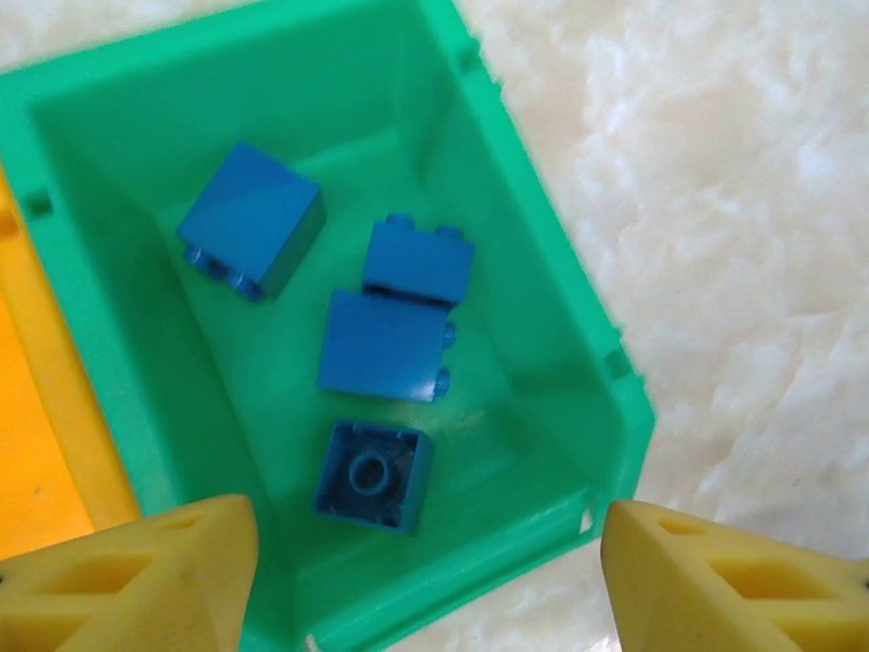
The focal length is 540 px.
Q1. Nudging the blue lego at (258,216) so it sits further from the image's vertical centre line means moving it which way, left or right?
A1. left

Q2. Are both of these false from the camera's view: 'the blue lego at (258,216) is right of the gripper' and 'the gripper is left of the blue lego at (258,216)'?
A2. yes

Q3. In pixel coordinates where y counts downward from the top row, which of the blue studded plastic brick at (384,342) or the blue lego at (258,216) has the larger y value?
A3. the blue studded plastic brick

